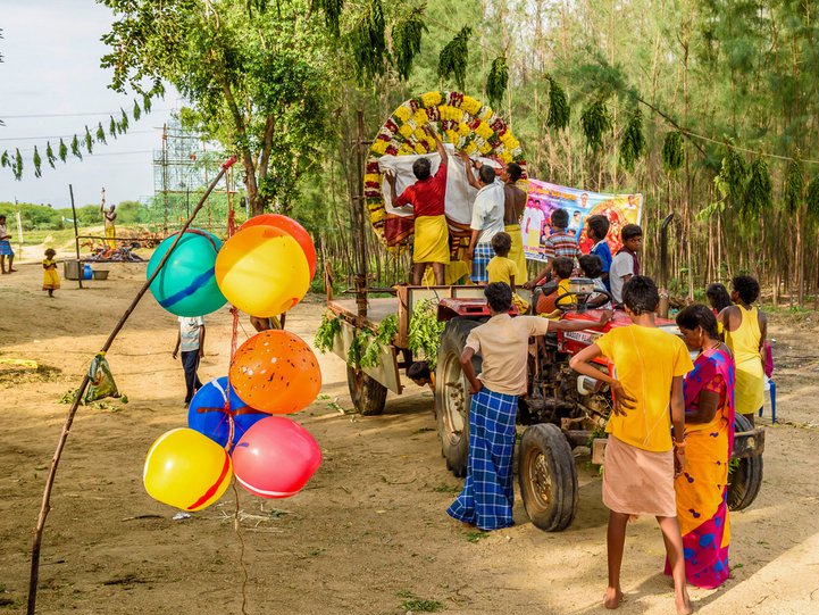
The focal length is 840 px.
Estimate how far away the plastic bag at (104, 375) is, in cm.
364.3
